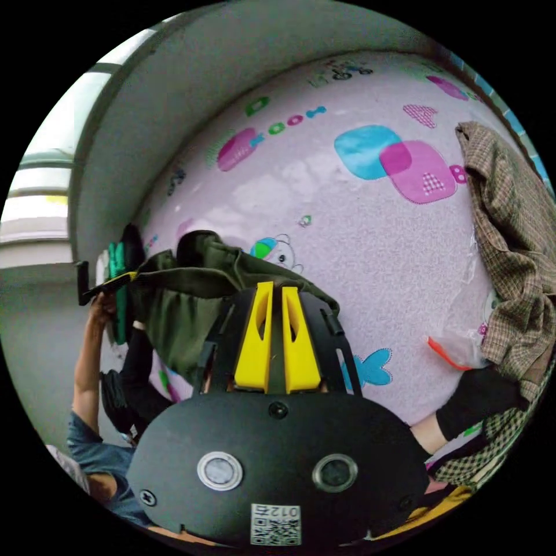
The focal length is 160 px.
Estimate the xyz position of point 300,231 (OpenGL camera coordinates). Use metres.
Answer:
(0.030, 0.075, -0.228)

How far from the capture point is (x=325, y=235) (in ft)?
0.70

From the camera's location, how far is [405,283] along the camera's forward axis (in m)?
0.17

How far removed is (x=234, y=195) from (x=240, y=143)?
0.463ft

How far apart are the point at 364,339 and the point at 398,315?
0.05 m

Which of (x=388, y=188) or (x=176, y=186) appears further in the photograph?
(x=176, y=186)

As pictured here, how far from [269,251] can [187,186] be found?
0.34 metres

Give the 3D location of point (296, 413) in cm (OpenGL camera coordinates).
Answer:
(0.6, -4.2, -4.3)

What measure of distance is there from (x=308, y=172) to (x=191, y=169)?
14.25 inches

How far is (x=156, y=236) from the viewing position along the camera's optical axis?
45.1 centimetres

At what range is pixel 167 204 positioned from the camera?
415 mm

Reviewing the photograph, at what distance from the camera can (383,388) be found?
0.584ft

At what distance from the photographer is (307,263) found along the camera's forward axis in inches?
8.87

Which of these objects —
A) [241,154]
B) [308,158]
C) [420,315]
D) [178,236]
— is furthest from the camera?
[178,236]

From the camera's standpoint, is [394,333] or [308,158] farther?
[308,158]

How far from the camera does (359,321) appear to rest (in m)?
0.20

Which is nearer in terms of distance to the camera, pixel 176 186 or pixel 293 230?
pixel 293 230

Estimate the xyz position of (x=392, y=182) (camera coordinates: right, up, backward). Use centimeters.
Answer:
(15.6, 13.8, -16.4)

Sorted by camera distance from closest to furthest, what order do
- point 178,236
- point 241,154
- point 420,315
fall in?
1. point 420,315
2. point 241,154
3. point 178,236

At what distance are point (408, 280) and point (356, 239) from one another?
0.09 metres

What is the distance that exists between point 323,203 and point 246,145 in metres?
0.23

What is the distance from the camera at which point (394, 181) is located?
0.16m

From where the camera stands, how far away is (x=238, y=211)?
0.28 meters
